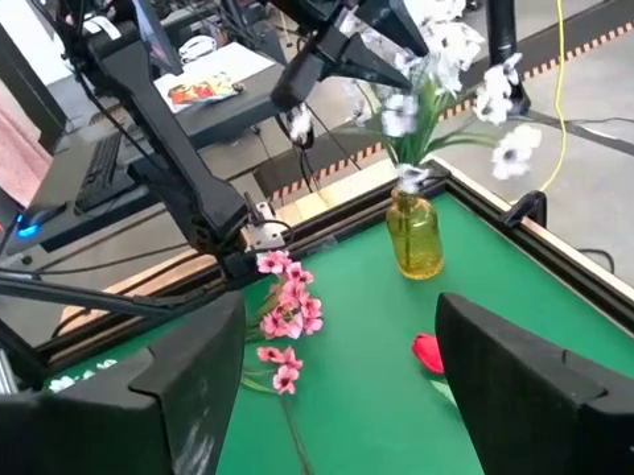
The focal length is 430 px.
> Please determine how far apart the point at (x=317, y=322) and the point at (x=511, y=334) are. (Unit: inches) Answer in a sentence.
It's about 19.8 inches.
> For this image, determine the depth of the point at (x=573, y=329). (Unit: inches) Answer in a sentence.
That's 18.3 inches.
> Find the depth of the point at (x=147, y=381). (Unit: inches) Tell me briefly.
Looks like 2.4 inches.
